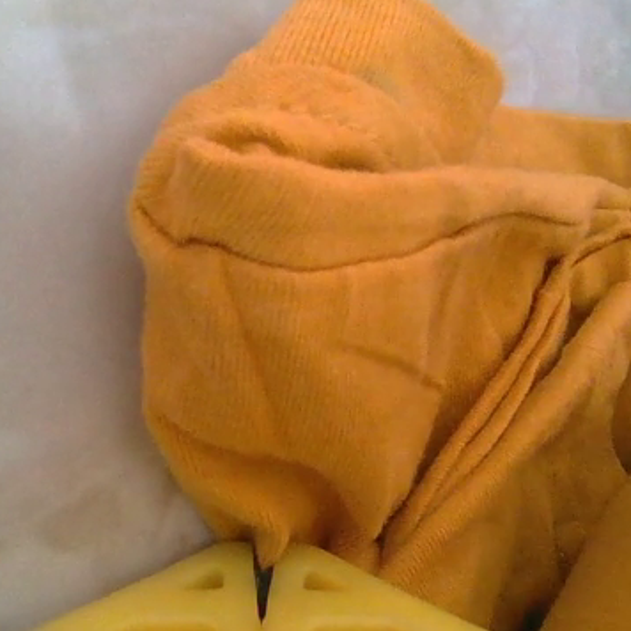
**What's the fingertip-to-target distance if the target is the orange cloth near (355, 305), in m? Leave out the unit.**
0.04

